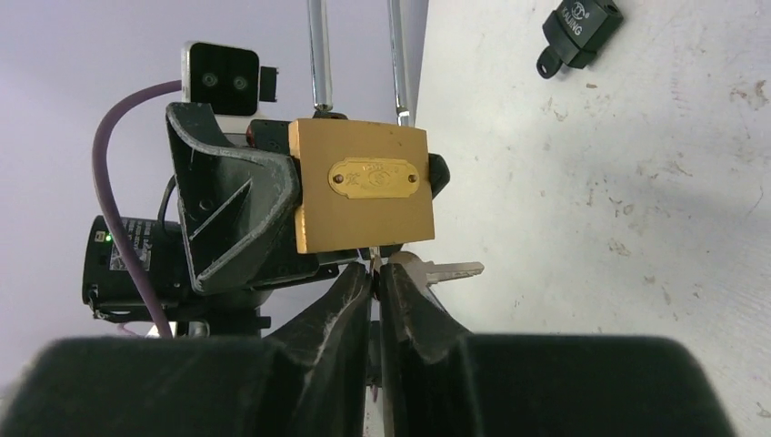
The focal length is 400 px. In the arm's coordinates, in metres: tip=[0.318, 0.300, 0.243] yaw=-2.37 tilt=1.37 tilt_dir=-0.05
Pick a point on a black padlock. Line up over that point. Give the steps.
Black padlock: at (582, 23)
Going straight down, the gripper lands: right of the picture
Gap right in the picture ≈ -0.122 m
Gap up in the picture ≈ 0.164 m
Picture right, in the arm's axes = (cos(yaw), sin(yaw)) = (cos(-2.37), sin(-2.37)) = (-0.717, -0.697)
Picture up, in the arm's axes = (-sin(yaw), cos(yaw)) = (0.697, -0.717)
Move = gap right × picture right + gap up × picture up = -0.122 × (-0.717, -0.697) + 0.164 × (0.697, -0.717) = (0.202, -0.033) m
New position = tip + move = (0.318, 0.300) + (0.202, -0.033) = (0.520, 0.267) m
Distance to move = √(0.202² + (-0.033)²) = 0.205 m
Lined up to begin with (within 0.02 m)? 0.205 ≥ 0.02, so no
